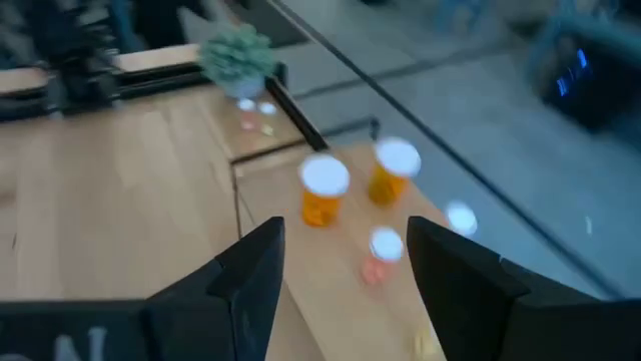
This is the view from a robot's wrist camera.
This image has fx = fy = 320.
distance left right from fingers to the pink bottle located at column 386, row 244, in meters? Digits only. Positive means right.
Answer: 0.045
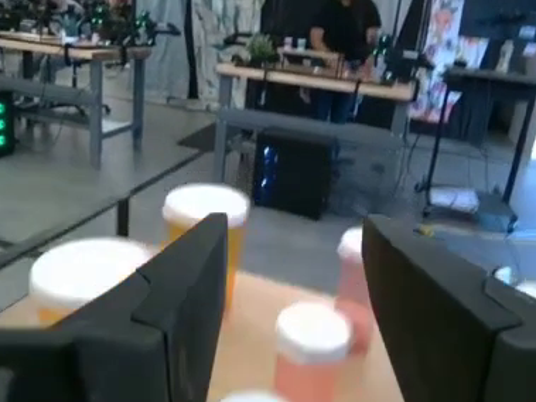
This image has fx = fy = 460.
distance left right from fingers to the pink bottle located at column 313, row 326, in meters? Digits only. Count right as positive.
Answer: 0.011
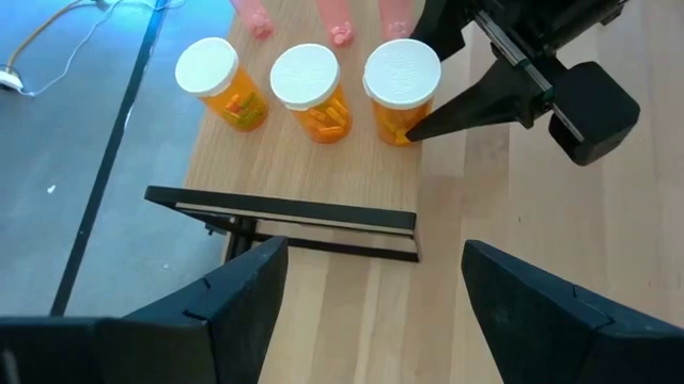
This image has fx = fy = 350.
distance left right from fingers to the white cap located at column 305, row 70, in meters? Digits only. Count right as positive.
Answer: -0.037
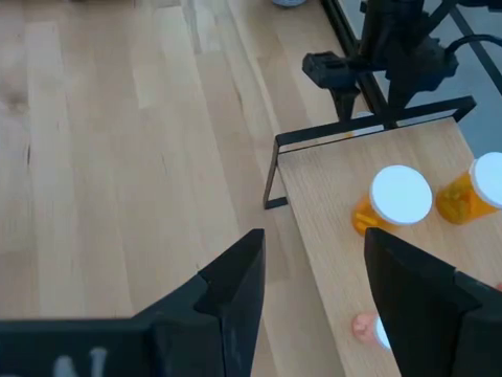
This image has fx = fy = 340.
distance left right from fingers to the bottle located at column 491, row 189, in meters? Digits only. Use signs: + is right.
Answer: 0.147
